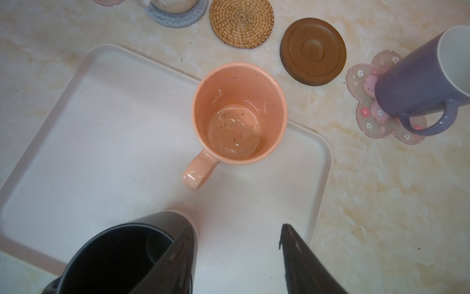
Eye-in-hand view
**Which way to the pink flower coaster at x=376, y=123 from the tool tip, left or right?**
Right, no doubt.

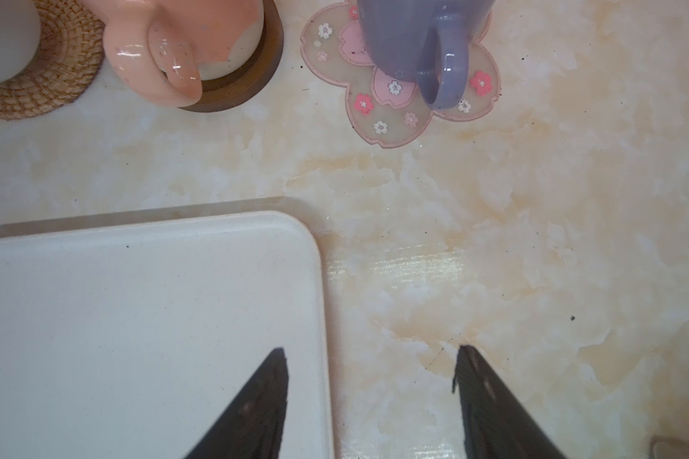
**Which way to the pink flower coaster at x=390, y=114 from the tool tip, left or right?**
Right, no doubt.

